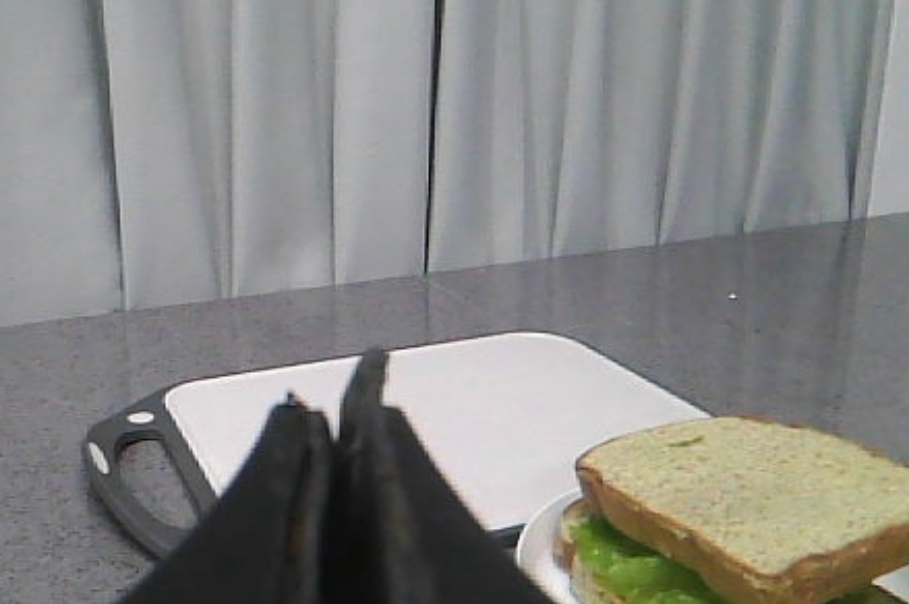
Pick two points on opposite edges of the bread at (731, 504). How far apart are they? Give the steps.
True size ≈ 13.7 cm
Endpoints: (582, 455), (908, 563)
Size in the image = √((908 − 582)² + (563 − 455)²) = 343 px
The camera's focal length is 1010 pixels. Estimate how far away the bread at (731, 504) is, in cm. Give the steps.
Distance from the camera = focal length × true size / size in the image = 1010 × 13.7 / 343 = 40.3 cm
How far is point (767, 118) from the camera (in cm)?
105.8
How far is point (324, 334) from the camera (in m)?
0.78
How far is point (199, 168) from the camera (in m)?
0.83
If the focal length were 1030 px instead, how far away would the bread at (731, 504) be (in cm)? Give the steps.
Distance from the camera = focal length × true size / size in the image = 1030 × 13.7 / 343 = 41.1 cm
